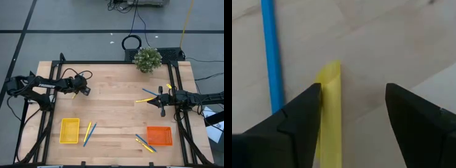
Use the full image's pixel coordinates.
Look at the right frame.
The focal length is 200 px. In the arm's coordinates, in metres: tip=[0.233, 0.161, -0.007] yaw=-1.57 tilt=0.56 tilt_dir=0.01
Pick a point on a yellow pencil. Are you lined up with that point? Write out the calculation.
Yellow pencil: pixel (329, 113)
Where the gripper would land: (354, 94)
Error right in the image ~ -0.014 m
Error up in the image ~ -0.011 m
Image right, in the arm's axes = (cos(yaw), sin(yaw)) = (cos(-1.57), sin(-1.57)) = (0.001, -1.000)
Image up, in the arm's axes = (-sin(yaw), cos(yaw)) = (1.000, 0.001)
Move = error right * image right + error up * image up = -0.014 * (0.001, -1.000) + (-0.011) * (1.000, 0.001) = (-0.011, 0.014) m
Goal = tip + move = (0.233, 0.161) + (-0.011, 0.014) = (0.222, 0.175) m
Length of the move = sqrt((-0.011)**2 + 0.014**2) = 0.018 m
Lined up (within 0.02 m)? 0.018 < 0.02, so yes
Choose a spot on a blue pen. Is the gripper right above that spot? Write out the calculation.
Blue pen: pixel (269, 32)
Where the gripper would land: (354, 94)
Error right in the image ~ -0.050 m
Error up in the image ~ 0.035 m
Image right, in the arm's axes = (cos(yaw), sin(yaw)) = (cos(-1.57), sin(-1.57)) = (0.001, -1.000)
Image up, in the arm's axes = (-sin(yaw), cos(yaw)) = (1.000, 0.001)
Move = error right * image right + error up * image up = -0.050 * (0.001, -1.000) + 0.035 * (1.000, 0.001) = (0.035, 0.050) m
Goal = tip + move = (0.233, 0.161) + (0.035, 0.050) = (0.268, 0.211) m
Length of the move = sqrt(0.035**2 + 0.050**2) = 0.061 m
Lined up (within 0.02 m)? 0.061 >= 0.02, so no
